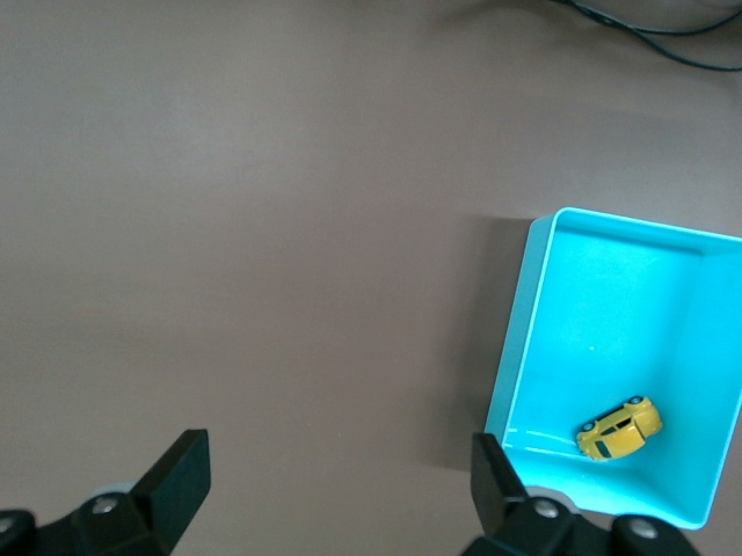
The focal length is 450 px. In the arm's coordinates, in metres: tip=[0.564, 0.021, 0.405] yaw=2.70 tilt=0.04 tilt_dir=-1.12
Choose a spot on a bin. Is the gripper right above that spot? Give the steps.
Bin: at (522, 336)
Spot straight below the gripper: (372, 297)
Error right in the image ≈ 0.164 m
Error up in the image ≈ -0.034 m
Image right, in the arm's axes = (cos(yaw), sin(yaw)) = (cos(2.70), sin(2.70)) = (-0.904, 0.427)
Image up, in the arm's axes = (-sin(yaw), cos(yaw)) = (-0.427, -0.904)
Move = error right × image right + error up × image up = 0.164 × (-0.904, 0.427) + (-0.034) × (-0.427, -0.904) = (-0.134, 0.101) m
Goal = tip + move = (0.564, 0.021) + (-0.134, 0.101) = (0.430, 0.122) m
Length of the move = √((-0.134)² + 0.101²) = 0.168 m
Lined up (within 0.02 m)? 0.168 ≥ 0.02, so no
